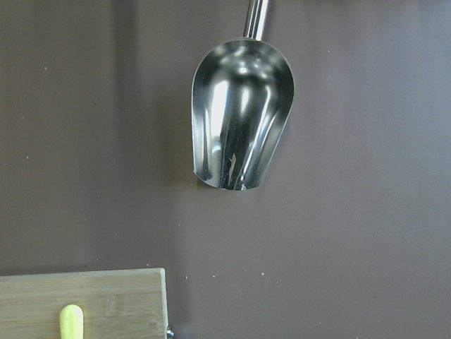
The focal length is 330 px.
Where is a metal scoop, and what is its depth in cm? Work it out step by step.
Position in the image: (239, 120)
Endpoints: (242, 37), (242, 190)
Size in the image = 190 - 37 = 153 px
Actual size ≈ 14.4 cm
Depth = focal length · actual size / size in the image = 330 · 14.4 / 153 = 31.1 cm
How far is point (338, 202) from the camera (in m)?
0.344
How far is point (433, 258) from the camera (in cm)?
34.5
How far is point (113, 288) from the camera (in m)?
0.327
